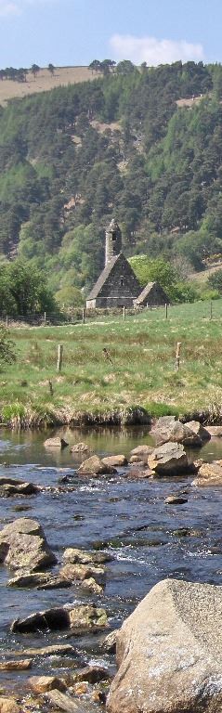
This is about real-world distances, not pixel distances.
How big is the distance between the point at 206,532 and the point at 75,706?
922cm

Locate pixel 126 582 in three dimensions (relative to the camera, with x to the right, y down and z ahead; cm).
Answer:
(28, 401, 1727)

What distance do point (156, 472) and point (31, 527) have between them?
10.4 metres

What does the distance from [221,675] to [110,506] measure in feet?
42.9

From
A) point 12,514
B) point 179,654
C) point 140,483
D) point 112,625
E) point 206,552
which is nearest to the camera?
point 179,654

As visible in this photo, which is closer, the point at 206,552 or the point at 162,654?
the point at 162,654

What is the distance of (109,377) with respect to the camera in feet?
144

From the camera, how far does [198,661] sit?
1129 cm

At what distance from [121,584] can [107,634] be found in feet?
8.21

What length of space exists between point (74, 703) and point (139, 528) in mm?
9292

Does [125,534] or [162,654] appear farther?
[125,534]

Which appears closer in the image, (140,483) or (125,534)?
(125,534)

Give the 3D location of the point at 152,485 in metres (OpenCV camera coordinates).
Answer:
(1.17, 3.60, 27.30)

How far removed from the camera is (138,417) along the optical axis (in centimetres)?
3909

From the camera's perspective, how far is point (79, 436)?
119 ft

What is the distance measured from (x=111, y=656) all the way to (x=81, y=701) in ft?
4.83

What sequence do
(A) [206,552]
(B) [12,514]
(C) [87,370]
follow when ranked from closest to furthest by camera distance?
(A) [206,552] → (B) [12,514] → (C) [87,370]

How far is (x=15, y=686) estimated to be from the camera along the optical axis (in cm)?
1282

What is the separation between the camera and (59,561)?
61.2ft

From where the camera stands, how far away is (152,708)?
450 inches

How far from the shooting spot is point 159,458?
2986 centimetres

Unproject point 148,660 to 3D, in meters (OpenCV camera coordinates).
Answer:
(0.45, 3.66, 11.72)

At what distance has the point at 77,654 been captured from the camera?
13922mm
